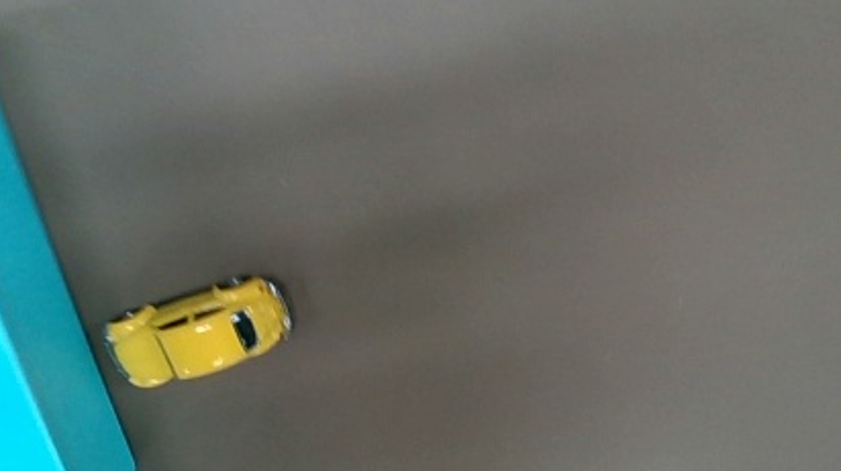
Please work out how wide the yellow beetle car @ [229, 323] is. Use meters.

0.049 m or so.

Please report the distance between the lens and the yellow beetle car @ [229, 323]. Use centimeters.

46.4 cm from the camera.

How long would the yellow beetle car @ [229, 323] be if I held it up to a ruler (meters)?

Maybe 0.109 m.

